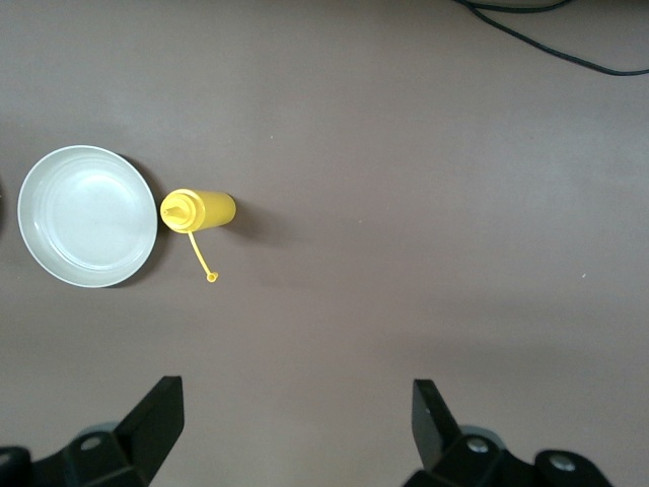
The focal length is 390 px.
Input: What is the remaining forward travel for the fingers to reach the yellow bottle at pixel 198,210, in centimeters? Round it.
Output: ~29 cm
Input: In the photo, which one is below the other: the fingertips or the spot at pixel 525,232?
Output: the fingertips
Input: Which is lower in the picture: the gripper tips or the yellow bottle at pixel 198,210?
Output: the gripper tips
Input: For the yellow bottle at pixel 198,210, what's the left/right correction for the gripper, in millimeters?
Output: left 131 mm
